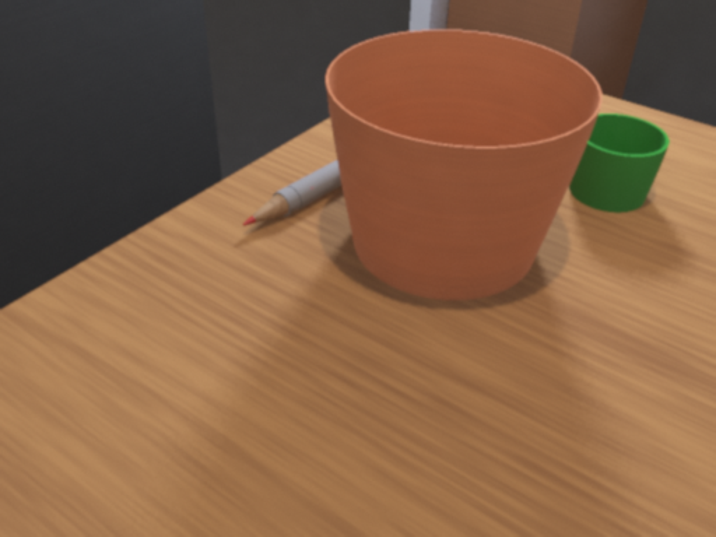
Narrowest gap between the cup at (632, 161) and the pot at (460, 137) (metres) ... 0.040
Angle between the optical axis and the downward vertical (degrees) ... 52
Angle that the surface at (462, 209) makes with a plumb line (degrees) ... 9
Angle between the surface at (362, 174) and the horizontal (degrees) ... 81
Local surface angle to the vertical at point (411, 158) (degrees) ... 6
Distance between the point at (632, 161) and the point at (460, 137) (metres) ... 0.110
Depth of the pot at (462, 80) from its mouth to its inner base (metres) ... 0.104
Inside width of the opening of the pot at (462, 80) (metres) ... 0.146
